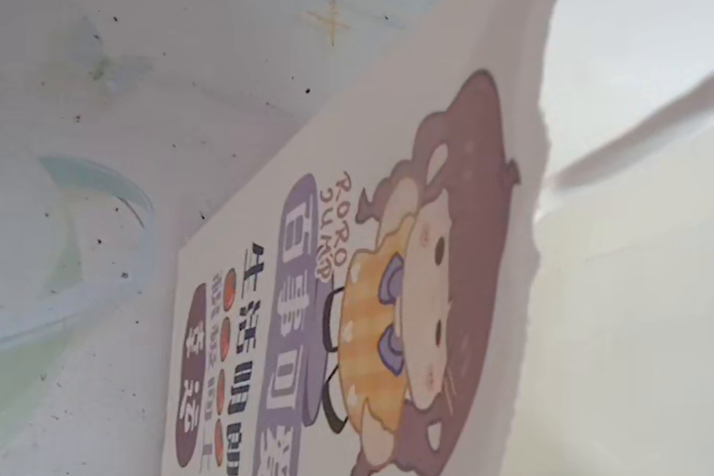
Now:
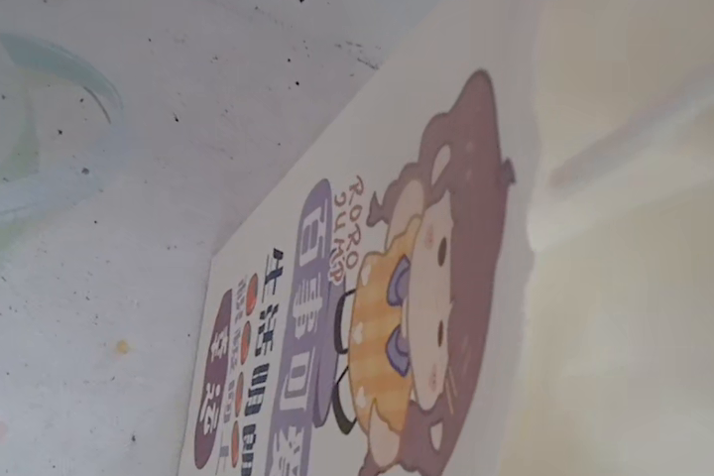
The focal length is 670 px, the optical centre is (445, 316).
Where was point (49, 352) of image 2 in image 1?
[103, 449]
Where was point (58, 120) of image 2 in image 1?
[96, 231]
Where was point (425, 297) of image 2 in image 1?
moved
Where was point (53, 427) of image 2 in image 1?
out of view
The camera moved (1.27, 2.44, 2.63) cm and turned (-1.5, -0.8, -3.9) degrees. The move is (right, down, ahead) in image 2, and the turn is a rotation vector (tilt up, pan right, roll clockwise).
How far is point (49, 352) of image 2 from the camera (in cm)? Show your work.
Same point in image 1: (103, 449)
Lens distortion: small, but non-square pixels can throw off triangulation
Depth by eye: about 28.9 cm
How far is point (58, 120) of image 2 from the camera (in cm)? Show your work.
Same point in image 1: (96, 231)
Lens distortion: small, but non-square pixels can throw off triangulation
Depth by eye: about 30.8 cm
